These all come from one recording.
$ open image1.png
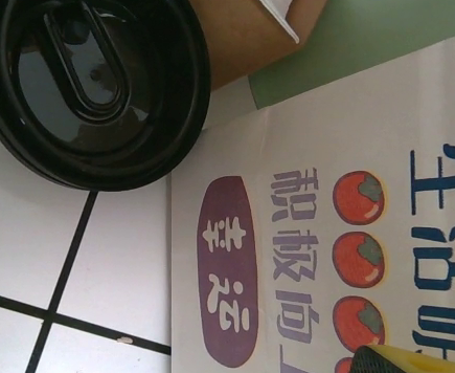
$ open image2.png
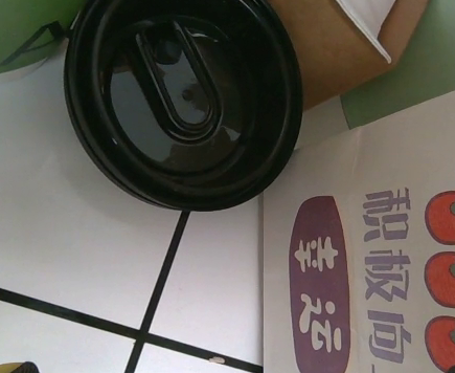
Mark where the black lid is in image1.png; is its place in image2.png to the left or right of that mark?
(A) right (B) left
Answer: A
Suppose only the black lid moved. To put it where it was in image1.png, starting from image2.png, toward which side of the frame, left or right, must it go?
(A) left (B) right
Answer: A
